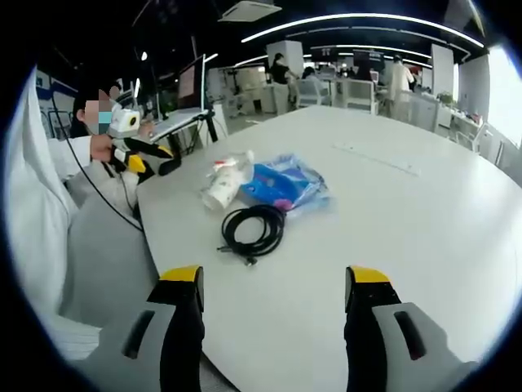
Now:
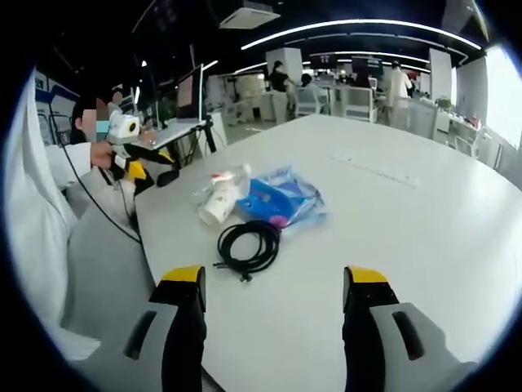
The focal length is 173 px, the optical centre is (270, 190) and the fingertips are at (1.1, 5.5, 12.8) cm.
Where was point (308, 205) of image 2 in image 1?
[313, 189]
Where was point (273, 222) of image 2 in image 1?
[278, 205]
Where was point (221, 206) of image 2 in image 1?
[225, 190]
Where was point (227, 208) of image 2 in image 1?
[230, 193]
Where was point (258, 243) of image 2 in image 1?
[262, 227]
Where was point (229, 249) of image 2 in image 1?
[233, 233]
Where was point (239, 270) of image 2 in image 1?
[243, 254]
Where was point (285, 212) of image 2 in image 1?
[290, 196]
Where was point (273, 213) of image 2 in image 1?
[278, 197]
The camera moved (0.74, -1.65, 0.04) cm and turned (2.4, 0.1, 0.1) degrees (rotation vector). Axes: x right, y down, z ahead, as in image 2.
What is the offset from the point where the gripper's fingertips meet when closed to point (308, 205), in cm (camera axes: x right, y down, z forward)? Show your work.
Match in image 1: (313, 189)
Lens distortion: small
With the camera's turn undone = (313, 189) rotated by (-2.4, -0.1, -0.1) degrees = (313, 196)
Parallax in y = 196 − 205 = -9 px, too small to triangulate
Estimated depth ≈ 32.2 cm
Right of the camera ≈ 7.3 cm
Down from the camera ≈ 2.8 cm
From the fingertips = (right, down, depth) − fingertips = (7.3, 2.8, 32.2) − (1.1, 5.5, 12.8) = (6.2, -2.7, 19.4) cm
Between the fingers? no
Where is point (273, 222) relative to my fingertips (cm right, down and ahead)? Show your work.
Match in image 1: (278, 205)
Lens distortion: small
With the camera's turn undone = (278, 205) rotated by (-2.4, -0.1, -0.1) degrees = (278, 212)
Parallax in y = 212 − 222 = -10 px
Pixels from centre = 212 − 190 = 22 px
Depth = (focal length × move down − pixels from centre × move ahead) / parallax = (173 × (-1.65) − 22 × 0.04) / (-10) = (-285.45 − 0.88) / (-10) = -286.33 / (-10) = 28.6 cm
Right of the camera = (x − centre x) × depth / focal length = (273 − 270) × 28.6 / 173 = 0.5 cm
Down from the camera = (y − centre y) × depth / focal length = (222 − 190) × 28.6 / 173 = 5.3 cm
From the fingertips = (right, down, depth) − fingertips = (0.5, 5.3, 28.6) − (1.1, 5.5, 12.8) = (-0.6, -0.2, 15.8) cm
Between the fingers? no
